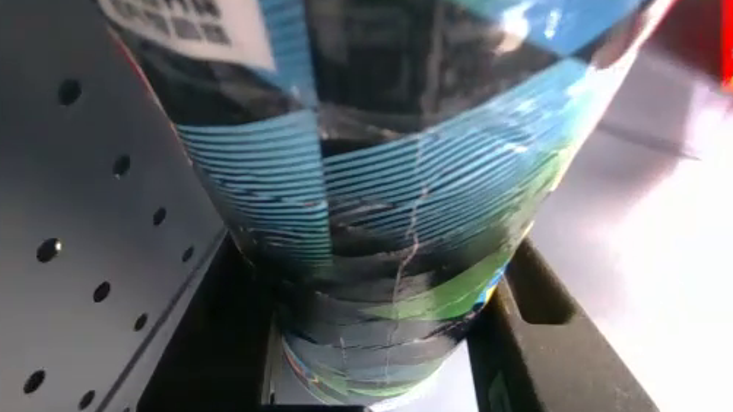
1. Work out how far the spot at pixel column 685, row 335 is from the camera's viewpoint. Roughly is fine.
Roughly 20 cm.
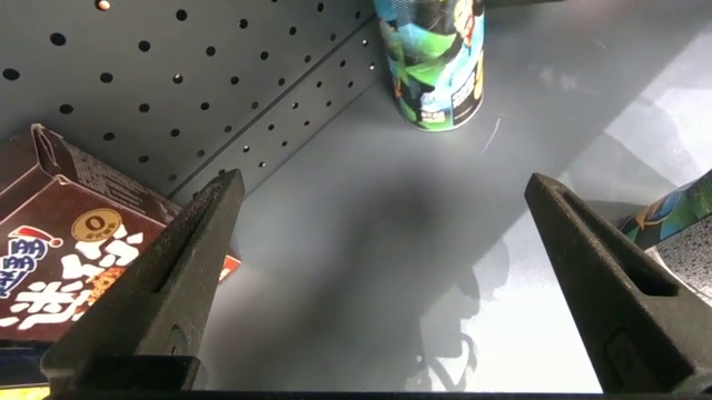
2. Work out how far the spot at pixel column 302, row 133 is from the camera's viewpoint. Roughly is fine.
Roughly 30 cm.
